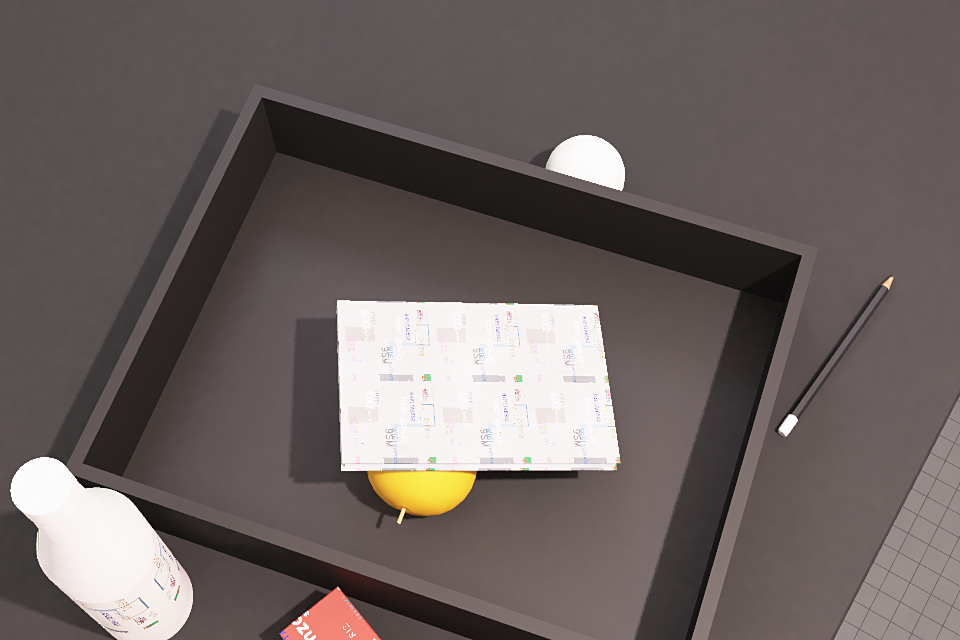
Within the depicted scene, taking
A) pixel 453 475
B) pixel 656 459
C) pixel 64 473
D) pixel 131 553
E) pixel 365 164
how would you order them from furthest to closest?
1. pixel 365 164
2. pixel 656 459
3. pixel 453 475
4. pixel 131 553
5. pixel 64 473

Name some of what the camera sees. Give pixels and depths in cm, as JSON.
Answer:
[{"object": "bottle", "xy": [103, 553], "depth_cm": 76.7}, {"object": "pencil", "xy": [835, 358], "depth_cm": 97.6}]

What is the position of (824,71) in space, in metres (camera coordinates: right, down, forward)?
(0.261, -0.188, 1.083)

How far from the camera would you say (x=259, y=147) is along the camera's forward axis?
3.340ft

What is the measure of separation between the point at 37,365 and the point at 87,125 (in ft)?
0.642

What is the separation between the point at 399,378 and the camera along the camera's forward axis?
89.4cm

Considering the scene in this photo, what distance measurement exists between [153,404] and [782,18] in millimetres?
556

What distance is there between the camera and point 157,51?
1100mm

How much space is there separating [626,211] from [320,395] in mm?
242

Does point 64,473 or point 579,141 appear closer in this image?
point 64,473

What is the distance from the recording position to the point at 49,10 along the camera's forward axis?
1.118m

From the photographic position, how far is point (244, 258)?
40.16 inches

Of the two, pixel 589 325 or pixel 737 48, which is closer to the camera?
pixel 589 325

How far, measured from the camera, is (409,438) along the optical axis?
34.31 inches

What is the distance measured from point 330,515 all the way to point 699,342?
27.8 centimetres

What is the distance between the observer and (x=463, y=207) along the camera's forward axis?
1.034 metres

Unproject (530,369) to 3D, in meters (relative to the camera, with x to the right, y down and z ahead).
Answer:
(0.032, 0.032, 0.912)

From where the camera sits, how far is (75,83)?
42.87 inches
